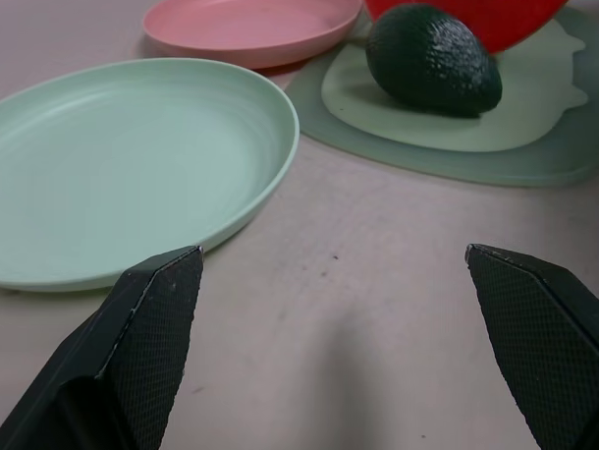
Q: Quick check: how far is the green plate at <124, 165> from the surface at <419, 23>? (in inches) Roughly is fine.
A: Approx. 7in.
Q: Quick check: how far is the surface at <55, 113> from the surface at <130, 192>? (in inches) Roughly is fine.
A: Approx. 4in.
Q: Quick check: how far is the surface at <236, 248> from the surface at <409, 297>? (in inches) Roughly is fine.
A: Approx. 3in.
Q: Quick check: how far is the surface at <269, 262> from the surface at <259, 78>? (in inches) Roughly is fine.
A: Approx. 5in.
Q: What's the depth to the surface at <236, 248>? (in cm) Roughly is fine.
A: Approx. 18cm.
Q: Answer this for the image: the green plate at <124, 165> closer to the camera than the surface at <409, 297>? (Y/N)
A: N.
